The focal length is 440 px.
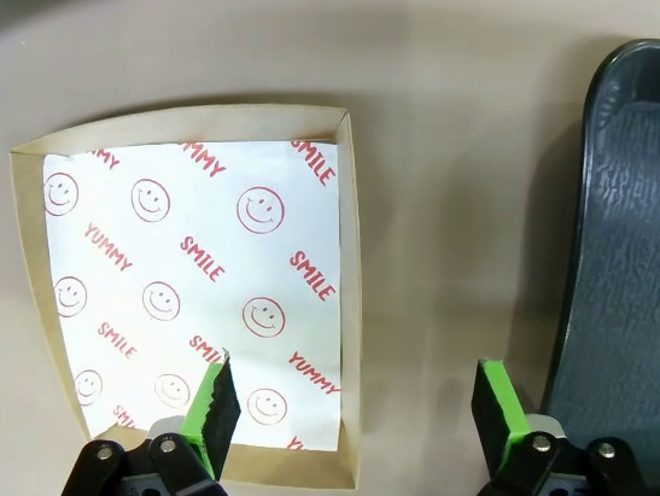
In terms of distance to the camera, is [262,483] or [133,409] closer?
[262,483]

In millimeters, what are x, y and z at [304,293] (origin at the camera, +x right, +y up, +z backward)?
(-10, -17, -163)

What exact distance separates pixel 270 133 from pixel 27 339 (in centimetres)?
18.1

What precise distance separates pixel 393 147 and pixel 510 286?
0.07 meters

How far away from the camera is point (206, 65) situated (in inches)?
5.64

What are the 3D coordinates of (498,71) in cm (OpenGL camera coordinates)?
(5.6, 6.0, -13.2)

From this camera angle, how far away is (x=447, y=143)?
0.14 m

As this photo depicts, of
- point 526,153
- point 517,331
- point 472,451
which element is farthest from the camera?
point 472,451

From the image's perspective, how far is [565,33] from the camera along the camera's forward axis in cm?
12.4

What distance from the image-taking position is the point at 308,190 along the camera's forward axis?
15.0 centimetres

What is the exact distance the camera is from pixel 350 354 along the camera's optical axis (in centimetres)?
16.6

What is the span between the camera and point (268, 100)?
0.14 m

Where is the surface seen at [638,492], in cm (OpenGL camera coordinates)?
(6.2, -5.0, -6.3)

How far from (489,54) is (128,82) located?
0.13 m

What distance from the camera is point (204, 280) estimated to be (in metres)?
0.17

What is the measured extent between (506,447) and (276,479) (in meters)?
0.11

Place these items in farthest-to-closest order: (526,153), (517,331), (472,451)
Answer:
1. (472,451)
2. (517,331)
3. (526,153)

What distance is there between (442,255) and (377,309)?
32 mm

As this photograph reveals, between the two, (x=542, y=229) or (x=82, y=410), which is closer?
(x=542, y=229)

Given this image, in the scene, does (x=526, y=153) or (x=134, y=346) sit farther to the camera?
(x=134, y=346)

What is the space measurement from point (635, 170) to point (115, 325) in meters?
0.22

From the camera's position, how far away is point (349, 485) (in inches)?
6.17

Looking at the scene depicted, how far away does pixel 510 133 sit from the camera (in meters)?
0.14
